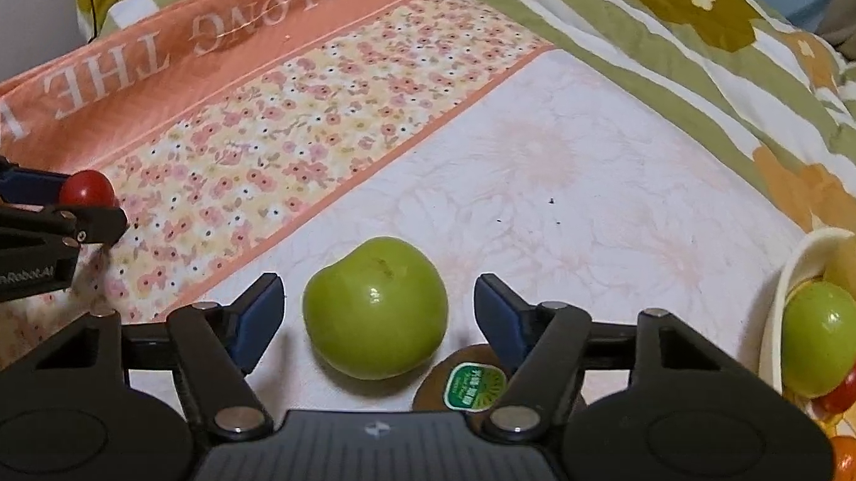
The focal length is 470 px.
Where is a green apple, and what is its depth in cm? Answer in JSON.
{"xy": [375, 315], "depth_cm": 15.1}
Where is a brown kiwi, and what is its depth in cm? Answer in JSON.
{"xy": [466, 386], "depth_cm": 14.0}
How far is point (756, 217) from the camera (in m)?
0.224
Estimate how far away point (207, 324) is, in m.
0.088
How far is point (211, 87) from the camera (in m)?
0.286
